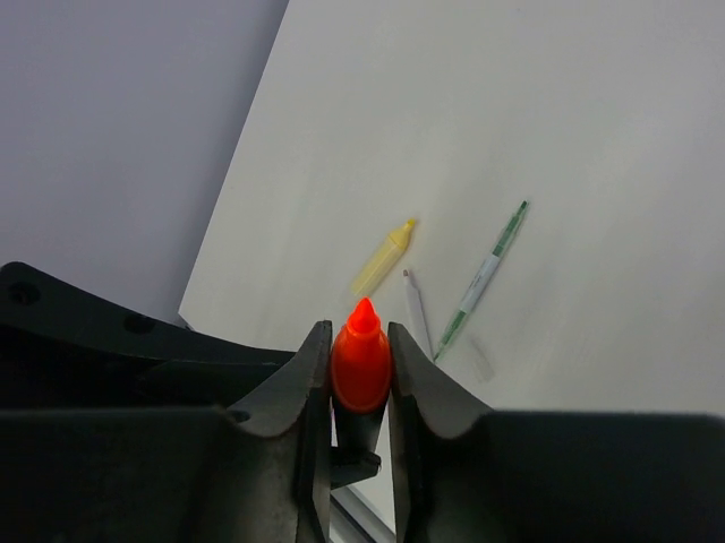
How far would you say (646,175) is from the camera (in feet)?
0.904

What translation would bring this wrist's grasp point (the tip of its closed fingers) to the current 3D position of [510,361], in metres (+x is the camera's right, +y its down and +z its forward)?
(0.102, 0.040, 0.161)

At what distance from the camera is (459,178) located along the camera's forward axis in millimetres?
371

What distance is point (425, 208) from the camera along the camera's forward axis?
0.389 metres

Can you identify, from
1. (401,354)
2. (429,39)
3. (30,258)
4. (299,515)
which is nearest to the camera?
(299,515)

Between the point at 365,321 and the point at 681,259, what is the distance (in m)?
0.239

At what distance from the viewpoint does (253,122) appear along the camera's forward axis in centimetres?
63.4

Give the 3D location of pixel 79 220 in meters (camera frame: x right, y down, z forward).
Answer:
(-0.381, -0.075, 0.583)

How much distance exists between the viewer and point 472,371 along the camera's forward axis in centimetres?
32.7

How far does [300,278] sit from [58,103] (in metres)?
0.372

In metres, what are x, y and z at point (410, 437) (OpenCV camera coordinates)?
(0.007, 0.026, 0.071)

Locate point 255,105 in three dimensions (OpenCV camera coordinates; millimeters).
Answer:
(-161, -247, 639)

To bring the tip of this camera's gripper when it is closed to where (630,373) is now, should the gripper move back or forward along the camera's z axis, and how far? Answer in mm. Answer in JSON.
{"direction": "forward", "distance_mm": 110}

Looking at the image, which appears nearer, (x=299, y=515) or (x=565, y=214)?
(x=299, y=515)

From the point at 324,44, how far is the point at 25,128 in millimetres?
370

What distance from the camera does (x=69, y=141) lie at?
1.804 feet

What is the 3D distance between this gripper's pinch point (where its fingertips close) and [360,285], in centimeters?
25.9

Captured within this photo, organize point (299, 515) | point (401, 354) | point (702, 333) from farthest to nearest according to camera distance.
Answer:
1. point (702, 333)
2. point (401, 354)
3. point (299, 515)

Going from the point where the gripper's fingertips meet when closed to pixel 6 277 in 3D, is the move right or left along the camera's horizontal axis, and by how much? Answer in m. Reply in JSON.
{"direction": "left", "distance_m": 0.105}

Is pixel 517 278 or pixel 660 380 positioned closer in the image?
pixel 660 380

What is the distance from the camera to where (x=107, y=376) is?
143 mm

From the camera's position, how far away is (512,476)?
0.033 meters

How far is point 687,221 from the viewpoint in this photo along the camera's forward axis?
0.839 feet

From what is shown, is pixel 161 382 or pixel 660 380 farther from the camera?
pixel 660 380

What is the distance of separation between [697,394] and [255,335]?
42.4 cm

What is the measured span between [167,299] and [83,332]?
60.3 centimetres

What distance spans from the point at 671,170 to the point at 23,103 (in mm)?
648
